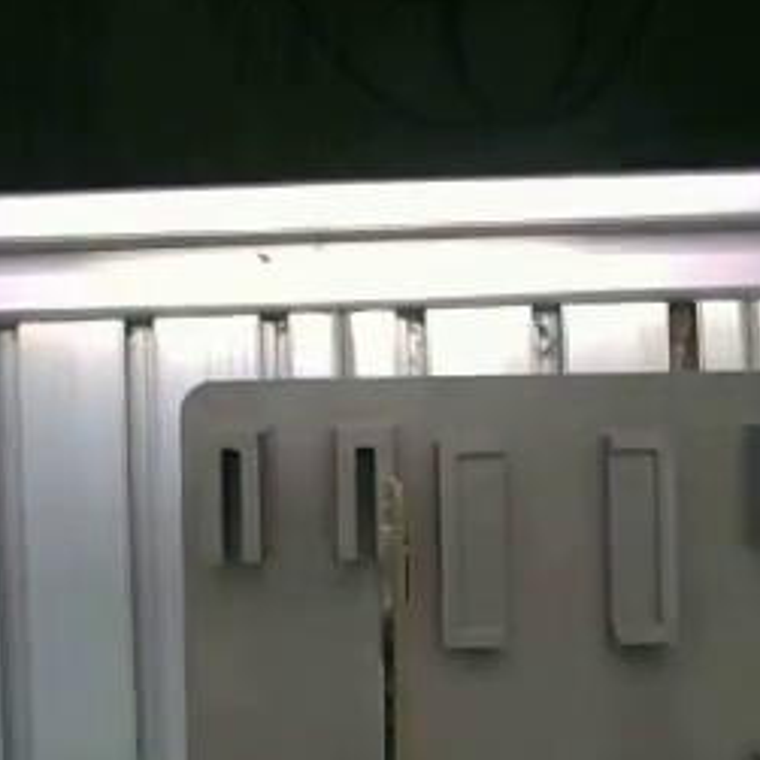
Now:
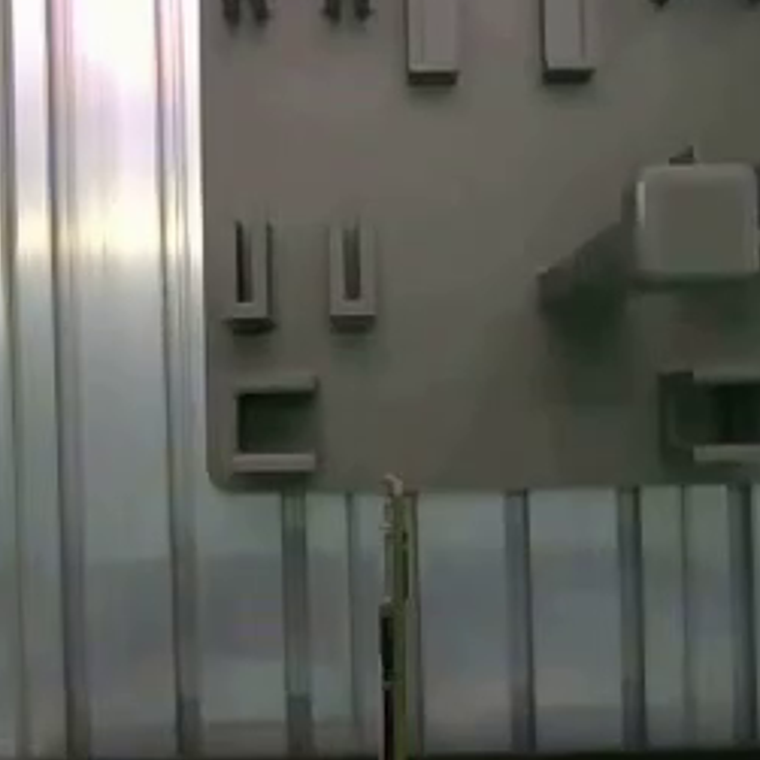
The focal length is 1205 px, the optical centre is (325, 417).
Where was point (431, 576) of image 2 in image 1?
out of view
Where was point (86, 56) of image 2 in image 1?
[43, 580]
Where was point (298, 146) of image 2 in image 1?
[304, 717]
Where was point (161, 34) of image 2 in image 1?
[137, 564]
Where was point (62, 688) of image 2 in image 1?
out of view
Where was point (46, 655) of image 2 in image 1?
out of view
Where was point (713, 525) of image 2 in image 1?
out of view
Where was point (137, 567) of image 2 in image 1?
out of view
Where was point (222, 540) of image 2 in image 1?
out of view
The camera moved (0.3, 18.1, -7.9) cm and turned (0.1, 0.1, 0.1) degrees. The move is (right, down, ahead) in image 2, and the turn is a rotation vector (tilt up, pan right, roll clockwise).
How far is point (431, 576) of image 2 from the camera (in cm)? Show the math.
In image 1: out of view, so can't triangulate
Depth by eye ≈ 42.7 cm
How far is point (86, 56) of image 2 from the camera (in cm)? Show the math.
In image 1: (43, 580)
Lens distortion: small
With the camera's turn undone = (43, 580) rotated by (-0.1, -0.1, -0.1) degrees = (41, 583)
Disparity in y = 583 − 56 = 527 px
Pixels from centre = 583 − 417 = 166 px
Depth = (focal length × move down − pixels from centre × move ahead) ÷ disparity = (1205 × 18.1 − 166 × (-7.9)) ÷ 527 = (21810.5 − (-1311.4)) ÷ 527 = 23121.9 ÷ 527 = 43.9 cm
